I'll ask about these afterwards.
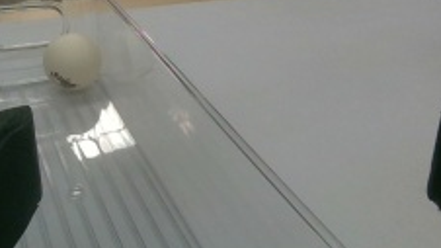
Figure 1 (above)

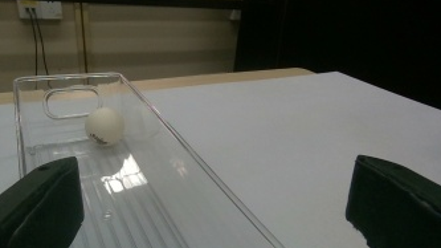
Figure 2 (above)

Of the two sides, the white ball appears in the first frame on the left.
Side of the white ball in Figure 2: left.
